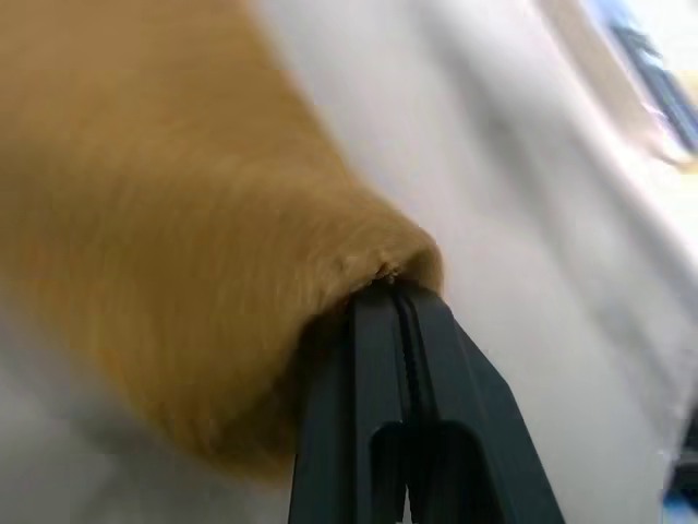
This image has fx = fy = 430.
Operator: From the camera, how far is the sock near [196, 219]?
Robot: It's 3.0 in away.
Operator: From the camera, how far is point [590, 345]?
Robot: It's 7.2 in away.
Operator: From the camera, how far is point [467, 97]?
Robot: It's 8.4 in away.
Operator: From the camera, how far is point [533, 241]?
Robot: It's 7.6 in away.
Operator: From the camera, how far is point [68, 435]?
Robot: It's 2.9 in away.
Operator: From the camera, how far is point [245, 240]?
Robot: It's 2.9 in away.
